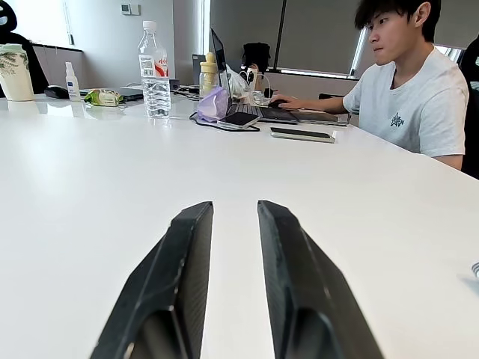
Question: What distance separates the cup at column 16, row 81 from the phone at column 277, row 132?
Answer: Around 79.4cm, point to point.

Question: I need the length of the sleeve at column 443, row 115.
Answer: It comes to about 19.1cm.

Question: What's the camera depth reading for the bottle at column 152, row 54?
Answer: I'd estimate 59.1cm.

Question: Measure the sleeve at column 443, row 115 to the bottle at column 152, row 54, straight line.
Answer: Around 81.7cm, point to point.

